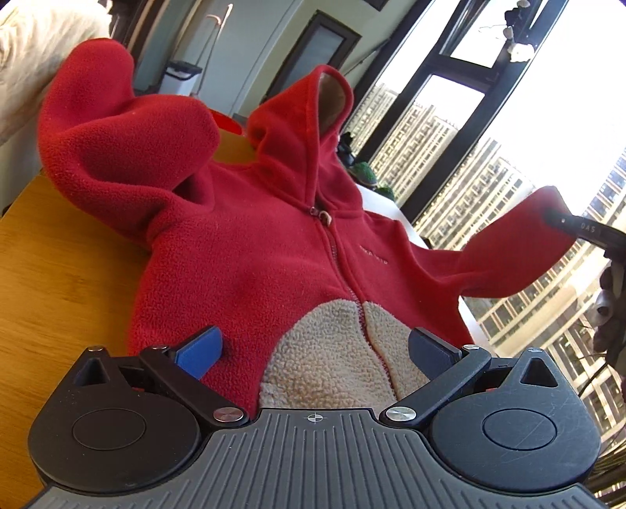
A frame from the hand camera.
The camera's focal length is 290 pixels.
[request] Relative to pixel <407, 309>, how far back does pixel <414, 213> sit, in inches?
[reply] 46.7
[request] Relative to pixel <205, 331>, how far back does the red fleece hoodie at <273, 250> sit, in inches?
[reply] 3.8
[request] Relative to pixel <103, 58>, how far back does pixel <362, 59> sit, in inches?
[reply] 76.5
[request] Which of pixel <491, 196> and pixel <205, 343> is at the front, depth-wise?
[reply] pixel <205, 343>
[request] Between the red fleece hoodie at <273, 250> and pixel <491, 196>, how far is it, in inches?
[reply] 50.2
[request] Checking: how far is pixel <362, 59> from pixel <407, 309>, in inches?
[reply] 100.5
